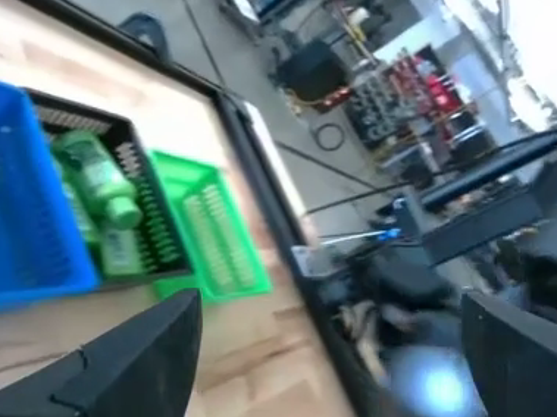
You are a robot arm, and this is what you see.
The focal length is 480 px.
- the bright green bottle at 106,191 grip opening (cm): 3.4
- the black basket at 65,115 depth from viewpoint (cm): 38.0
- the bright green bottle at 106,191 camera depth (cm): 35.9
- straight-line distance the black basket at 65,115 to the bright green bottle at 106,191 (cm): 7.8
